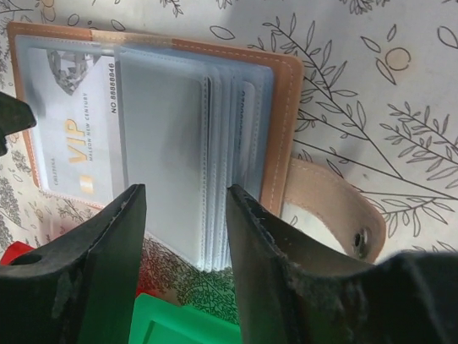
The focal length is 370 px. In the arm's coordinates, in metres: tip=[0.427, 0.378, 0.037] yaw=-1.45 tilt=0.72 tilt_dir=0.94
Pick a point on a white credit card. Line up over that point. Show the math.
White credit card: at (72, 81)
Where the gripper would land: (192, 184)
Gap right in the picture ~ -0.076 m
Gap up in the picture ~ 0.033 m
Picture right, in the arm's axes = (cos(yaw), sin(yaw)) = (cos(-1.45), sin(-1.45)) = (0.121, -0.993)
Picture up, in the arm's axes = (-sin(yaw), cos(yaw)) = (0.993, 0.121)
Move = gap right * picture right + gap up * picture up = -0.076 * (0.121, -0.993) + 0.033 * (0.993, 0.121) = (0.024, 0.079) m
New position = tip + move = (0.427, 0.378) + (0.024, 0.079) = (0.451, 0.457) m
Length of the move = sqrt(0.024**2 + 0.079**2) = 0.083 m
Already lined up (within 0.02 m)? 0.083 >= 0.02, so no
